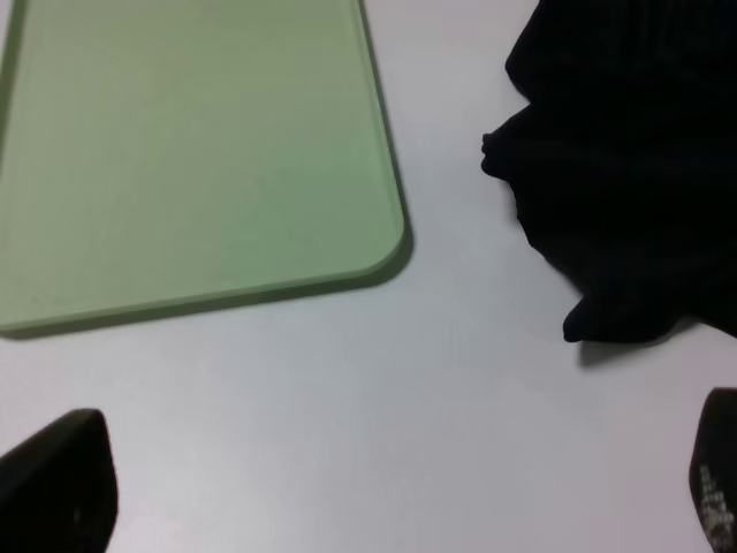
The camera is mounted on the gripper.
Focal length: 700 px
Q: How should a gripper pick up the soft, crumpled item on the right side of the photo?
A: Pinch a raised fold of the fabric and lift it gently.
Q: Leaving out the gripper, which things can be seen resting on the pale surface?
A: A green tray-like panel and a black cloth
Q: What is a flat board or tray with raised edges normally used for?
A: Holding or carrying items
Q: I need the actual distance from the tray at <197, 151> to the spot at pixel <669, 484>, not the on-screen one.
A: My estimate is 33.6 cm.
